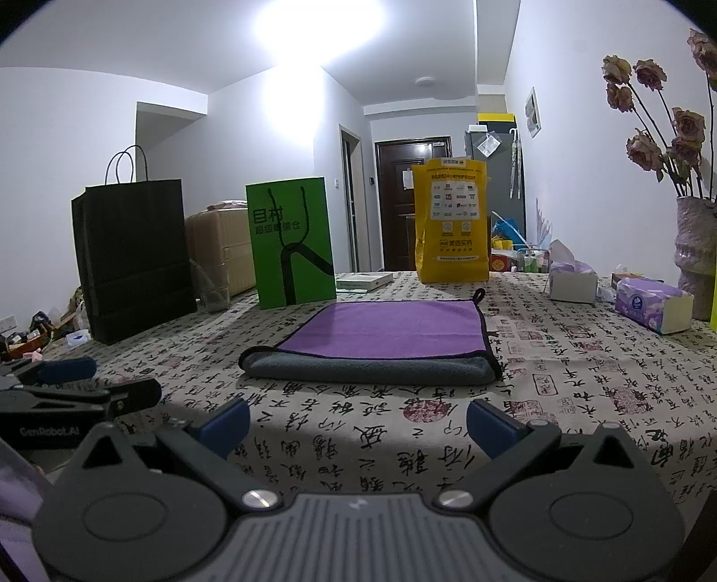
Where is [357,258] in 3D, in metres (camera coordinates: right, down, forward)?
(-0.035, -0.846, 4.355)

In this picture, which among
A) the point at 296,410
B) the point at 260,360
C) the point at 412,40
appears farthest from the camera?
the point at 412,40

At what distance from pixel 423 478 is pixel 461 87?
482.4 cm

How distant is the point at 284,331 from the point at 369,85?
14.172 feet

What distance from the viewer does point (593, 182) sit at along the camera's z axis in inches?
44.38

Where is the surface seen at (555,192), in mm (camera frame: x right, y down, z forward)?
(1274, -849, 1786)

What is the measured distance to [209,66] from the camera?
2.365m

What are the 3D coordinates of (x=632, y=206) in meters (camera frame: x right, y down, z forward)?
(0.942, -0.401, 0.814)

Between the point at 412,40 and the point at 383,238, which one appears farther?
the point at 383,238

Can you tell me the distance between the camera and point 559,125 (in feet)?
4.737

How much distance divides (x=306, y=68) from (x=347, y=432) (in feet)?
12.076

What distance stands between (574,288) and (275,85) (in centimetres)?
356.3

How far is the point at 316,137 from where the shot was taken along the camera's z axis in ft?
9.745

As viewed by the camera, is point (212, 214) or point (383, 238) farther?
point (383, 238)

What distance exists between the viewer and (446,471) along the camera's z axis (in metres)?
0.234

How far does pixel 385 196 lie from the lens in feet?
16.025

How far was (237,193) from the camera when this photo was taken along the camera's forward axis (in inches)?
125.53

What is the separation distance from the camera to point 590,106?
3.111 ft

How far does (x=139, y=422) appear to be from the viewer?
0.330 meters

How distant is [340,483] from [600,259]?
1.468 metres

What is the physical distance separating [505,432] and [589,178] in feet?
5.337

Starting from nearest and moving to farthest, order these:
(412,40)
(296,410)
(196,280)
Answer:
1. (296,410)
2. (196,280)
3. (412,40)

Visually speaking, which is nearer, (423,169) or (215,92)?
(423,169)
